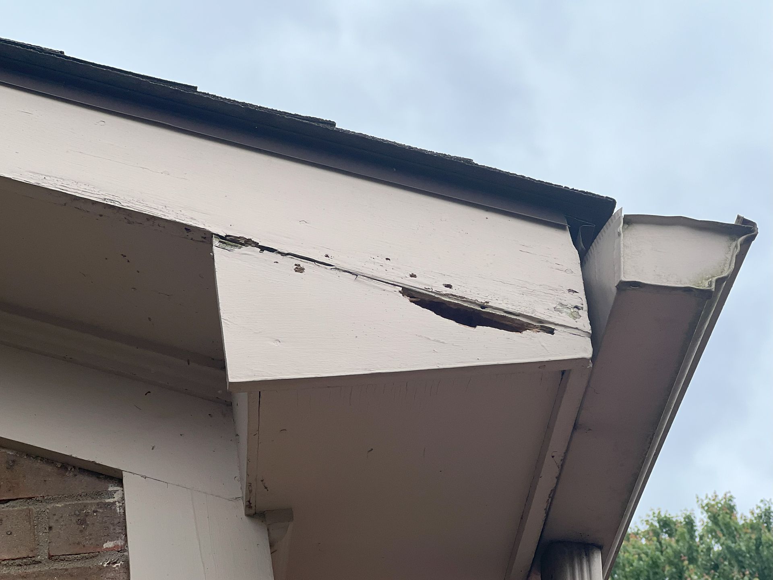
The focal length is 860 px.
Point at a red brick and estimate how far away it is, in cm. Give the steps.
Pixel: (86, 528)
Endpoints: (48, 531), (125, 525)
Apparent size = sqrt((125 - 48)**2 + (531 - 525)**2) = 77 px
True size ~ 9.5 cm
Depth = focal length * true size / apparent size = 860 * 9.5 / 77 = 106.1 cm
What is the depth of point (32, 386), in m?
1.200
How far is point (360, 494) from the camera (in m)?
1.149
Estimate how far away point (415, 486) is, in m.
1.155
